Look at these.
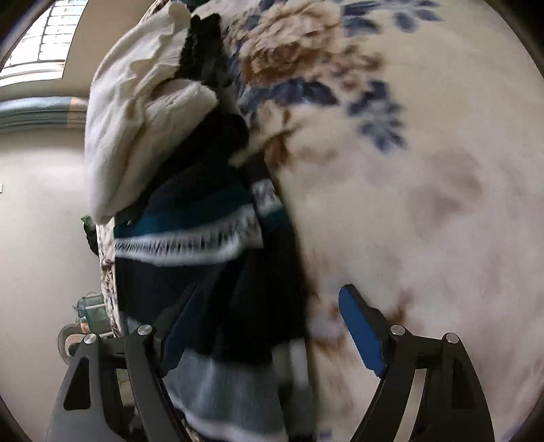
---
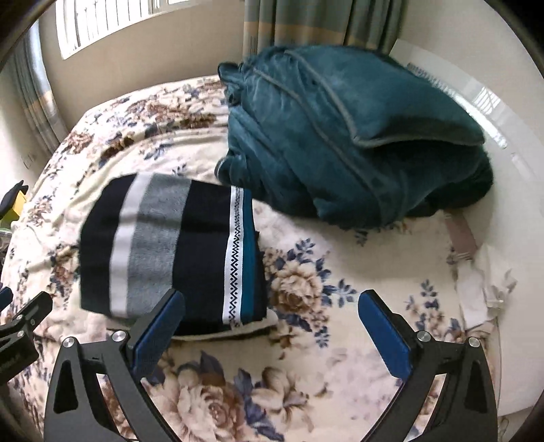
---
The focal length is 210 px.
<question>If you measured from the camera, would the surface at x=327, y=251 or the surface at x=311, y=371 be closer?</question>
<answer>It looks like the surface at x=311, y=371 is nearer.</answer>
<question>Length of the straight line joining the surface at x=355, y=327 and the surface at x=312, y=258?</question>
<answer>About 174 mm.</answer>
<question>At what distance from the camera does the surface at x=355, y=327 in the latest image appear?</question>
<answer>Maybe 357 mm.</answer>
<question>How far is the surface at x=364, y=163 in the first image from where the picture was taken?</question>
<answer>Roughly 119 mm.</answer>
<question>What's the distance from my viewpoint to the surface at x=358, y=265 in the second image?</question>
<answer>Roughly 421 mm from the viewpoint.</answer>
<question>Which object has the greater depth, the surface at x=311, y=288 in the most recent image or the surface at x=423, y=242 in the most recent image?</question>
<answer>Looks like the surface at x=423, y=242 in the most recent image.</answer>
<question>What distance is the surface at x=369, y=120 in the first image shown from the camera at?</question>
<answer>Estimated at 111 mm.</answer>
